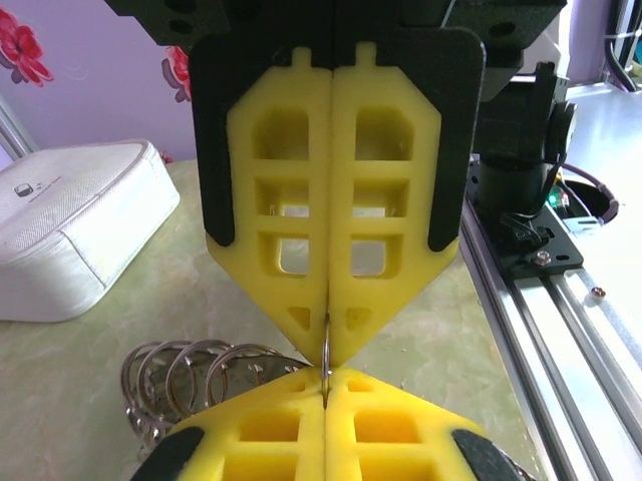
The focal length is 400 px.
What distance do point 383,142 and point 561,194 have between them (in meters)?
0.424

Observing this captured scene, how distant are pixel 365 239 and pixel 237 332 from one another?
1.016 feet

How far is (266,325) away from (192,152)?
49.3 centimetres

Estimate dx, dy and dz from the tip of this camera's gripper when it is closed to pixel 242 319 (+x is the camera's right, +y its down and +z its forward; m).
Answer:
(-0.076, 0.046, 0.281)

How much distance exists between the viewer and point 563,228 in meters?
0.374

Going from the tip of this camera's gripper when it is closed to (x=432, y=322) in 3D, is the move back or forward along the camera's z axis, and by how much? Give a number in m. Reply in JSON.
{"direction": "forward", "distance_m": 0.236}

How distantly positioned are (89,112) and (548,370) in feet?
2.577

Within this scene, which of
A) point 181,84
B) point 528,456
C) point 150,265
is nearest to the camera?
point 528,456

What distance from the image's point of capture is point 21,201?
457 millimetres

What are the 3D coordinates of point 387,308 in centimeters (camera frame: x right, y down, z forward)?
(1.4, 1.4, 8.2)

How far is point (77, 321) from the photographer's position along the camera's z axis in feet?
1.371

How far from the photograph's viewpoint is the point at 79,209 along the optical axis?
0.423 metres

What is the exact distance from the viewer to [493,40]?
0.098m

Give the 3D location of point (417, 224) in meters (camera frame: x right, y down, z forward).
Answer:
(0.019, -0.003, 0.077)

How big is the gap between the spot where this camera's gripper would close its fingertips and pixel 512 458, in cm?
21.7

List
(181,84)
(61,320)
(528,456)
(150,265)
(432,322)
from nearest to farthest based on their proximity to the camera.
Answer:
(528,456), (432,322), (61,320), (150,265), (181,84)

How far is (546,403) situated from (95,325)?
0.413 metres

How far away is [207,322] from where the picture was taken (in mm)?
381

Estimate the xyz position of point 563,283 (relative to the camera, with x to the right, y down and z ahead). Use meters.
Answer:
(0.210, 0.037, 0.338)

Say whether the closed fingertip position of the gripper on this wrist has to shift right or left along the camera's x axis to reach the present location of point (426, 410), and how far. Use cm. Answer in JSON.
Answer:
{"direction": "right", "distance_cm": 1.8}

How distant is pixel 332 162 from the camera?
0.074 meters

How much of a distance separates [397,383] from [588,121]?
0.479 metres

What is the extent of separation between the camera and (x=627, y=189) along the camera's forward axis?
415 millimetres

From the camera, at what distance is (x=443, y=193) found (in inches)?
2.94

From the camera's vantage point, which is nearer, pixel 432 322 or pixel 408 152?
pixel 408 152

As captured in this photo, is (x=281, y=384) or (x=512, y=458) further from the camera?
(x=512, y=458)
